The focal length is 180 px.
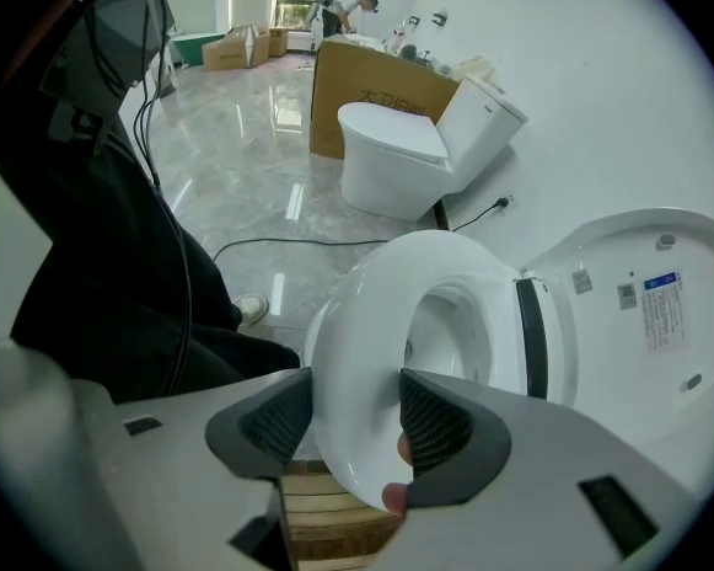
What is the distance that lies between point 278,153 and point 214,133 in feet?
1.94

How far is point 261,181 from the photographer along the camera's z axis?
853 millimetres

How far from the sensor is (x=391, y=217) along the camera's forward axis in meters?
0.97

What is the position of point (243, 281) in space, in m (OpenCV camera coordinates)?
(-0.464, -0.016, 0.693)

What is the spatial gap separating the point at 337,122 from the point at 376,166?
48.9 centimetres

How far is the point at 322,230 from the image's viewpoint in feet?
2.79

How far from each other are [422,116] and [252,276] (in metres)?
1.08

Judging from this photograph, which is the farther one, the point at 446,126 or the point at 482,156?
the point at 446,126

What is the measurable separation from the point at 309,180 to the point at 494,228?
947mm

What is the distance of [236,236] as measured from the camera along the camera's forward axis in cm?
73.6

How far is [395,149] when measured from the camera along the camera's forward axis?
556 mm

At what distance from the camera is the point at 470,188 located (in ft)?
2.55

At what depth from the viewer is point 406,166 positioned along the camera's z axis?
2.059 feet

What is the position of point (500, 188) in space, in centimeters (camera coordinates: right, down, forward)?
(59.2, -39.5, 59.6)

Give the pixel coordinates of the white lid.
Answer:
[651,303]

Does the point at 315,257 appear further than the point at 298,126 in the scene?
No

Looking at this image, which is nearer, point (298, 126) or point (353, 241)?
point (353, 241)

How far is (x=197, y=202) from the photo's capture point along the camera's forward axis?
28.67 inches
